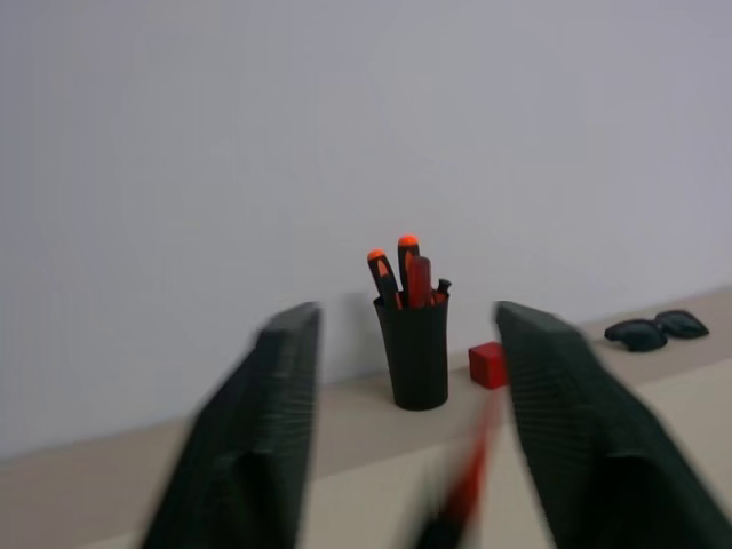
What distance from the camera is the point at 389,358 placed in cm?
51.3

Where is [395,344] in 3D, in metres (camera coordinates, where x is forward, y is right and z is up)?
(0.505, 0.029, -0.077)

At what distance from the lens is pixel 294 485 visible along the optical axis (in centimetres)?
7.2

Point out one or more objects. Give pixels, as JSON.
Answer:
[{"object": "red marker", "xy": [468, 494]}]

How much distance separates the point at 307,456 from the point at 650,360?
56.9 centimetres

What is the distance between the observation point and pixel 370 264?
0.519 m

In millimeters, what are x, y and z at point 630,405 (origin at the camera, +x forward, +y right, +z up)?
(67, 39, -19)

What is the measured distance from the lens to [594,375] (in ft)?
0.229

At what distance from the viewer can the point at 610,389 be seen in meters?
0.068

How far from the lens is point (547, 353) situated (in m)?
0.076

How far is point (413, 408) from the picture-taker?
0.493 meters

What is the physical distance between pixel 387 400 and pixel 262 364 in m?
0.475

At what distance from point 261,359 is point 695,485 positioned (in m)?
0.066

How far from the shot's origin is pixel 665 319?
60.8cm
